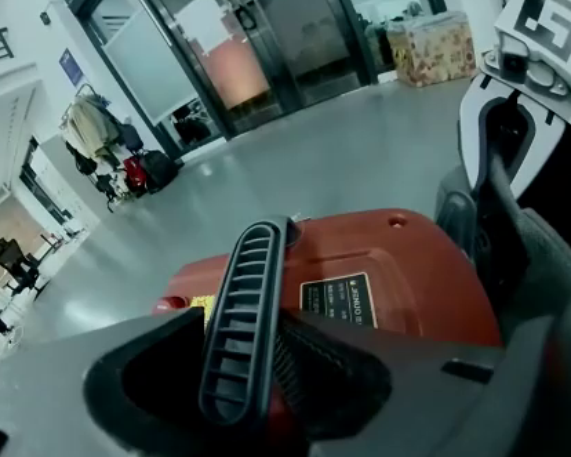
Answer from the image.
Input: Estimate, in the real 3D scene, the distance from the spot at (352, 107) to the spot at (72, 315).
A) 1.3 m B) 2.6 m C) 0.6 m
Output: B)
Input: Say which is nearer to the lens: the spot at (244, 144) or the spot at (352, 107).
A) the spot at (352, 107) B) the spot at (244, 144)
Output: A)
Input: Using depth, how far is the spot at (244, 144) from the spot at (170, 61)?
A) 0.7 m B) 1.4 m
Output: B)
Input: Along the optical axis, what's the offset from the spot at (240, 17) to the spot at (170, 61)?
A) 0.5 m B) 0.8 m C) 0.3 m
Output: C)
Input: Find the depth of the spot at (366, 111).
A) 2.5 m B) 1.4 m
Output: B)
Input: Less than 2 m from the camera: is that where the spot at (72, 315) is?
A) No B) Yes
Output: B)
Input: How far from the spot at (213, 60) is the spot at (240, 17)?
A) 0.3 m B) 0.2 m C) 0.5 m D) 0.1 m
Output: C)
